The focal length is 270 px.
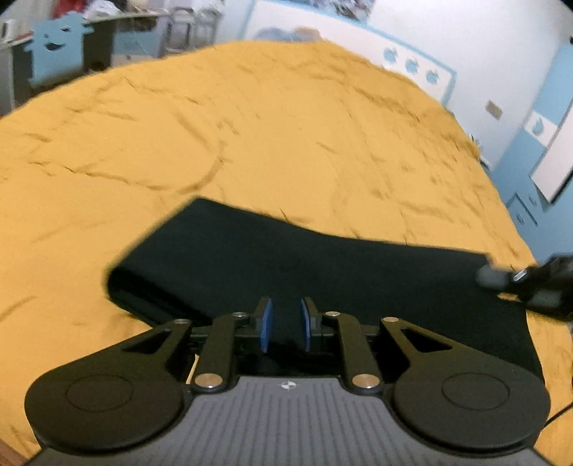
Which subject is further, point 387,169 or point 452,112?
point 452,112

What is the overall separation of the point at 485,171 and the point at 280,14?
1738 millimetres

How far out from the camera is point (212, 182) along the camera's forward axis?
0.371m

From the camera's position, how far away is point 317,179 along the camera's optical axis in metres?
0.454

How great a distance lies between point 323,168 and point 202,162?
0.219m

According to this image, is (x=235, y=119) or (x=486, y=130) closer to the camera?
(x=235, y=119)

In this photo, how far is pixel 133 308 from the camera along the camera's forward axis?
0.562ft

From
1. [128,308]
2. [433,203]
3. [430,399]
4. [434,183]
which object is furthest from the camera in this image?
[434,183]

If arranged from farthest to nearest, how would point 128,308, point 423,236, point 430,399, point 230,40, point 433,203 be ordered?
point 230,40, point 433,203, point 423,236, point 128,308, point 430,399

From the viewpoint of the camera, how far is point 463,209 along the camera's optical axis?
0.562m

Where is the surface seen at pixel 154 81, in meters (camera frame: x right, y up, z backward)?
(-0.335, 0.400, -0.529)

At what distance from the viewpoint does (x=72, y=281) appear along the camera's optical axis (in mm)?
168

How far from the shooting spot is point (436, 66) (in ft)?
4.396

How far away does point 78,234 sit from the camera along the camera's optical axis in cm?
21.3

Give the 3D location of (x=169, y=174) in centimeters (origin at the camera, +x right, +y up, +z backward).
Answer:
(-16.9, 9.4, -35.1)

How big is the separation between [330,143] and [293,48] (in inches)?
34.43

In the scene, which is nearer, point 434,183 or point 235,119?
point 235,119

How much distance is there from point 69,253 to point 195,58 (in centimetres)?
79.6

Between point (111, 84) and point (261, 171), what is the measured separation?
1.519 ft

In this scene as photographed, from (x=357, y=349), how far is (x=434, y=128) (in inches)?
55.41

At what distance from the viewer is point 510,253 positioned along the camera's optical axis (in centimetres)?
51.1

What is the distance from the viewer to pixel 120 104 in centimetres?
43.3

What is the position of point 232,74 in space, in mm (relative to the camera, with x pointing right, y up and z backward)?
(-180, 549, -756)
